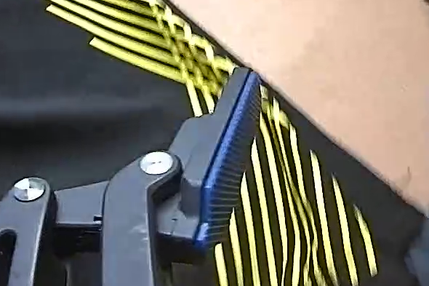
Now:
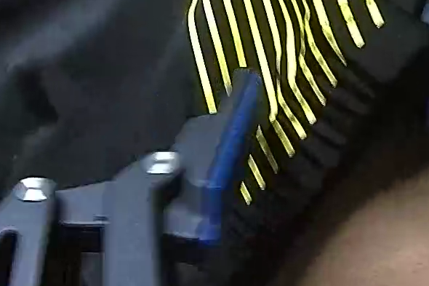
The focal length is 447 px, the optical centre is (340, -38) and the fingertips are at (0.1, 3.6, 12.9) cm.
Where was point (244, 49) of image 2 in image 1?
[257, 252]
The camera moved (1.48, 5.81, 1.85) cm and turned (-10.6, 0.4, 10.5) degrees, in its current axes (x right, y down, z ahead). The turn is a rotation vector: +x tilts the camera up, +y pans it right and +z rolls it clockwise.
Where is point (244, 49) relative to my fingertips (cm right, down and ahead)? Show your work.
Same point in image 1: (257, 252)
Lens distortion: too large to triangulate
Depth ≈ 13.7 cm
Right of the camera = (x − centre x) × depth ÷ focal length = (244 − 340) × 13.7 ÷ 447 = -2.9 cm
Down from the camera = (y − centre y) × depth ÷ focal length = (49 − (-38)) × 13.7 ÷ 447 = 2.7 cm
From the fingertips = (right, down, depth) − fingertips = (-2.9, 2.7, 13.7) − (0.1, 3.6, 12.9) = (-3.0, -0.9, 0.8) cm
If I closed now, would that point be between the fingertips? maybe
